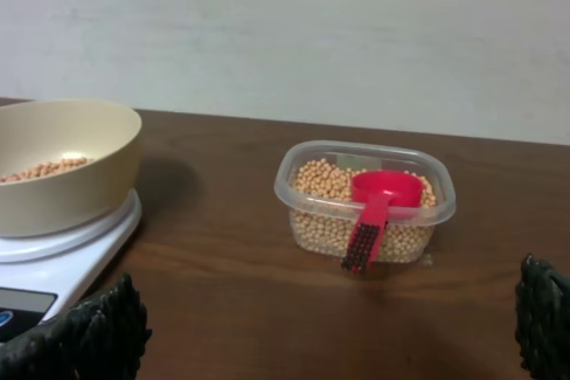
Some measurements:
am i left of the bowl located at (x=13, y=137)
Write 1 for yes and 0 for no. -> 0
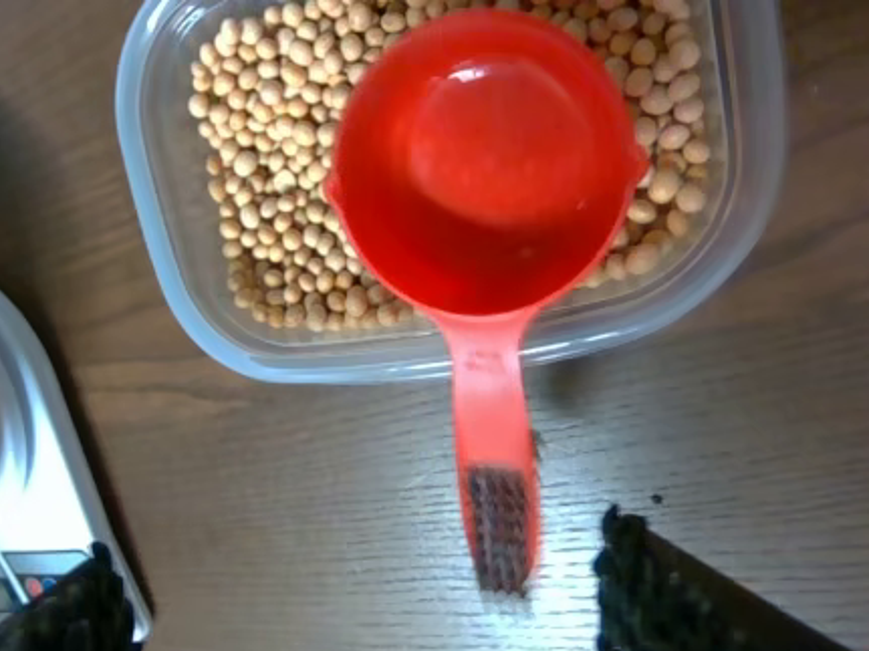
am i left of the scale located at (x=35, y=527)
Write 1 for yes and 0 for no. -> 0
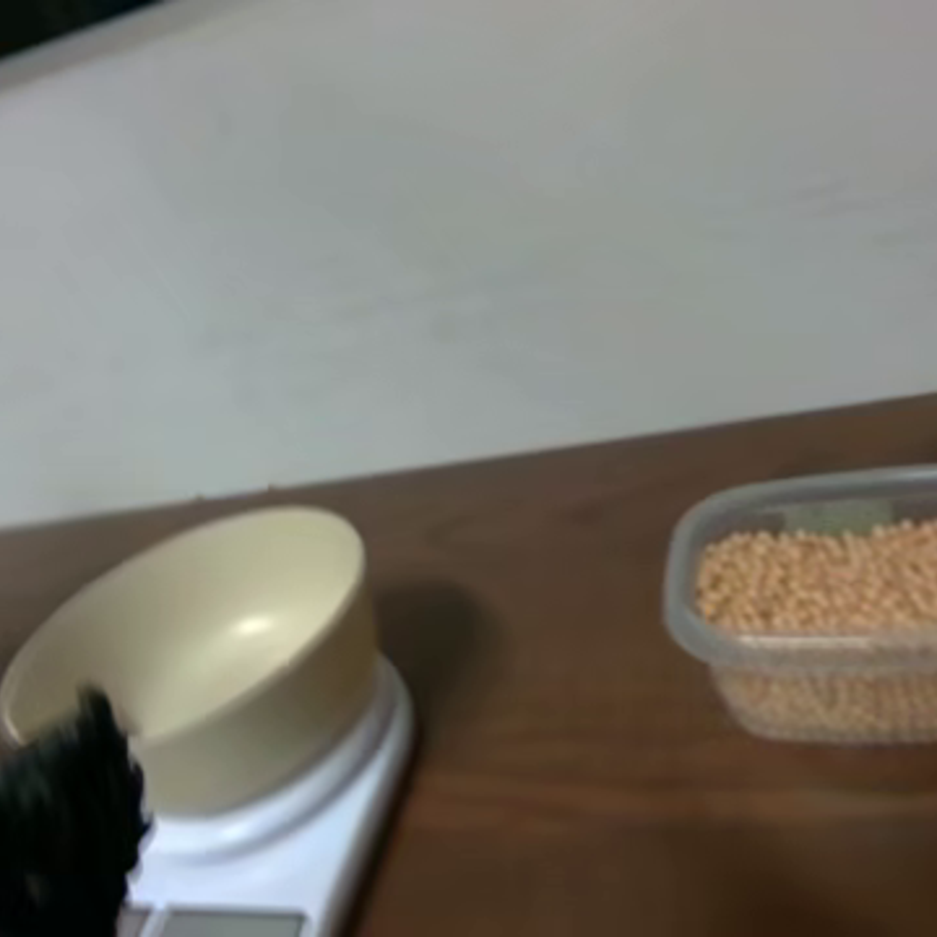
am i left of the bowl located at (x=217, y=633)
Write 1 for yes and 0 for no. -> 0
